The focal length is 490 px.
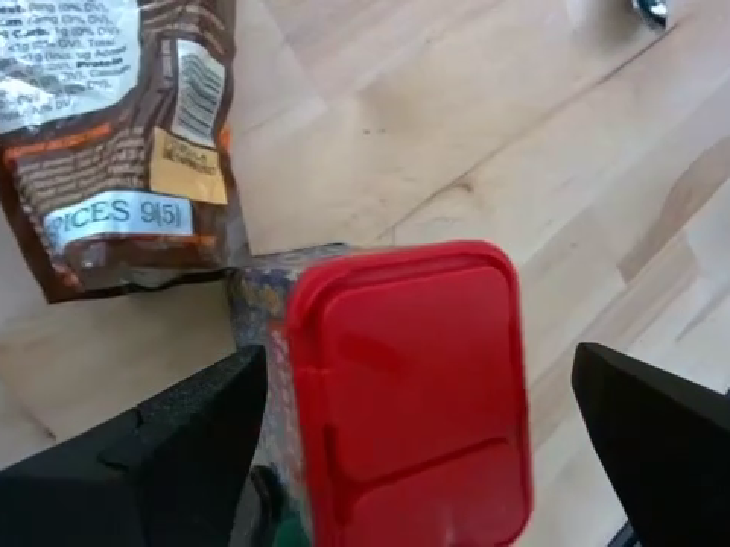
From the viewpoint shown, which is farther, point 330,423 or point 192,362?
point 192,362

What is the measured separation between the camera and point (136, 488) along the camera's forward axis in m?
0.061

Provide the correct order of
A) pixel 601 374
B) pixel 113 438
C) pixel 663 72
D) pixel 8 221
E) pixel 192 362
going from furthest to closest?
pixel 663 72 > pixel 192 362 > pixel 8 221 > pixel 601 374 > pixel 113 438

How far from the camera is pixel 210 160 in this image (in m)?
0.129

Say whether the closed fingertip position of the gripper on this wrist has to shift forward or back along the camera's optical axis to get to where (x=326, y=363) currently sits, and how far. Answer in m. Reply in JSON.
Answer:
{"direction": "back", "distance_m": 0.030}

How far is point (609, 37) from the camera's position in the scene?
206 mm

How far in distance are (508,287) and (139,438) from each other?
6.5 cm

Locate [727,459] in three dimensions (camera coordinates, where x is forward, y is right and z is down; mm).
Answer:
(64, 49, 25)

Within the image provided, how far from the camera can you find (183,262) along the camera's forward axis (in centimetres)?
11.8

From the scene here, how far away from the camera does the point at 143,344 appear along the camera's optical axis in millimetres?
143

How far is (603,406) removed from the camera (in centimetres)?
9.4

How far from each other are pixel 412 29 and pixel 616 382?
5.37 inches

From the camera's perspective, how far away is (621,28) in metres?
0.209

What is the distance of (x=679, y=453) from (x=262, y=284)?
0.273ft

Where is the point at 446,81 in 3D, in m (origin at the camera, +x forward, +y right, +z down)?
(0.177, 0.029, -0.069)

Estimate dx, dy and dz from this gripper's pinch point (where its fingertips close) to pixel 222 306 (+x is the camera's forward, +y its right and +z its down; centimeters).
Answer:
(4.2, -5.6, -1.0)

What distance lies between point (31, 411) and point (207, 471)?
84mm

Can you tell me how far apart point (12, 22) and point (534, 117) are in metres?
0.169

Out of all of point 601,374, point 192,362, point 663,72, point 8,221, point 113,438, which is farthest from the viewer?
point 663,72

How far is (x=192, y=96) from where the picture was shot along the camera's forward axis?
125mm

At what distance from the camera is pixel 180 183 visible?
11.9 centimetres

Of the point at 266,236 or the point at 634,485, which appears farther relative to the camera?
the point at 266,236

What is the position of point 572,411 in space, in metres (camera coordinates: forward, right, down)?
(0.210, 0.090, 0.060)

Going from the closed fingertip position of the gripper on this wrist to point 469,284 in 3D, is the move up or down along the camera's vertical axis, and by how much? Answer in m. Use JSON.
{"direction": "up", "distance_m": 0.018}

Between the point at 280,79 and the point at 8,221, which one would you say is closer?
the point at 8,221

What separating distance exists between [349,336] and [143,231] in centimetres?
5.9

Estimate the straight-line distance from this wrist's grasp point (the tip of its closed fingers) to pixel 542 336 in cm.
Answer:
11.0
